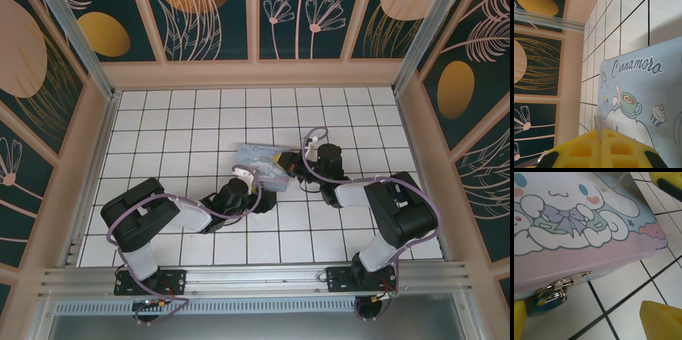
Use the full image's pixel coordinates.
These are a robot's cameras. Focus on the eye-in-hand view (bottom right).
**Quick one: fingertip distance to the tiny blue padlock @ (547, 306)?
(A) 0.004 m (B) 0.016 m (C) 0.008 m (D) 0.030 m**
D

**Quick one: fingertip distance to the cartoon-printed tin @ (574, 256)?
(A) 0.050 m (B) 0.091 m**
A

